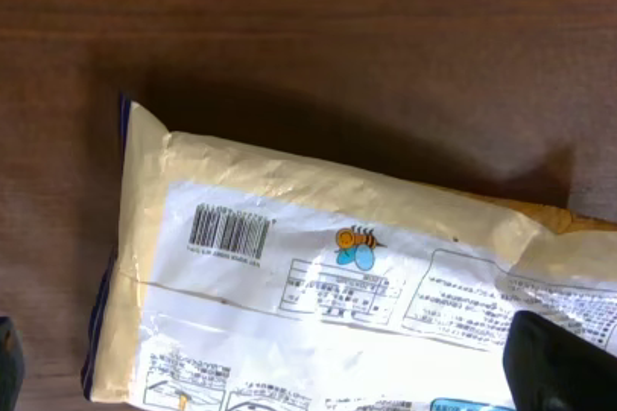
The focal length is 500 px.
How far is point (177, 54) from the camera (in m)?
0.18
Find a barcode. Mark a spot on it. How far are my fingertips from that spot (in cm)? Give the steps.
Where the fingertips would meet: pixel (263, 342), depth ≈ 9.5 cm
Barcode: pixel (230, 232), depth ≈ 16.5 cm
Forward = object depth - fingertip depth = 16.5 - 9.5 = 7.0 cm
Right of the fingertips ≈ -1.2 cm
Down from the fingertips ≈ -1.2 cm
Straight-line distance = √(forward² + right² + down²) = √(7.0² + (-1.2)² + (-1.2)²) = 7.2 cm
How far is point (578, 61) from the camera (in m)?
0.19
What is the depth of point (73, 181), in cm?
19.5
